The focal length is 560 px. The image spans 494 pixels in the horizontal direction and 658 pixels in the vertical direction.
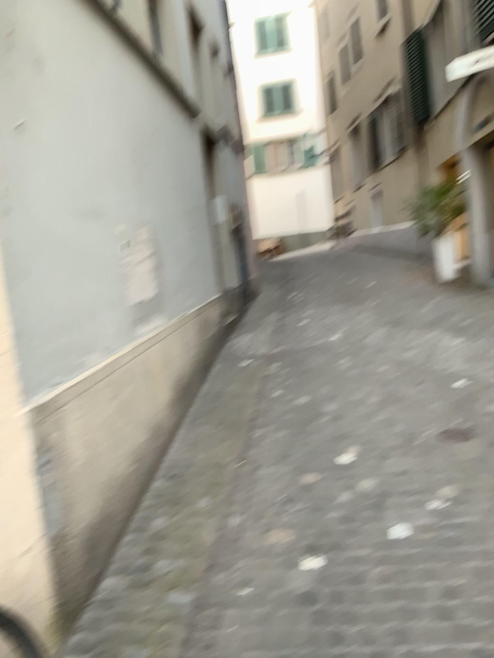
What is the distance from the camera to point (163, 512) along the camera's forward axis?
2.73 meters

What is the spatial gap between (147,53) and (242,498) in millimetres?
2999

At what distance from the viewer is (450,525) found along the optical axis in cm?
239

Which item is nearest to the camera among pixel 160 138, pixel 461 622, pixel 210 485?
pixel 461 622

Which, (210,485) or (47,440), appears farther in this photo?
(210,485)

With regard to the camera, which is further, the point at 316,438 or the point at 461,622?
the point at 316,438

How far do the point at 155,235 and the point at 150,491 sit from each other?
160 centimetres

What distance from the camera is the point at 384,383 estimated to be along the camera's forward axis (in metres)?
4.25

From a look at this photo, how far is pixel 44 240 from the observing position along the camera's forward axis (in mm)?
2053

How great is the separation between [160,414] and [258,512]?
0.94m

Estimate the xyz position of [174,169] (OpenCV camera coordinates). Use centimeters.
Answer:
(-56, -122, 430)

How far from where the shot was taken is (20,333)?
1.81 metres

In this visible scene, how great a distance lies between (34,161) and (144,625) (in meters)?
1.70

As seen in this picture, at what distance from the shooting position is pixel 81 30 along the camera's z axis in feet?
8.68

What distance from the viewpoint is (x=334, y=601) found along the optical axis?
2.02 meters

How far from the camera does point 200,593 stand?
7.03 feet

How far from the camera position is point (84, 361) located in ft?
7.63

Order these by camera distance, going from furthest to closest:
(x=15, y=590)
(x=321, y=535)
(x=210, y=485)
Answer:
(x=210, y=485) > (x=321, y=535) > (x=15, y=590)

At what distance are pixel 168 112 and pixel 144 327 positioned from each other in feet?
6.43

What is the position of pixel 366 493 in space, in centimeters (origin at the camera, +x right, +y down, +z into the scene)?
(57, 79, 271)

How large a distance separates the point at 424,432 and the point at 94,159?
2.35 metres

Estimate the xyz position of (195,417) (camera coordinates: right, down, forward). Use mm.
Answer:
(-361, 613, 3912)

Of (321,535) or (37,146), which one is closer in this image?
(37,146)
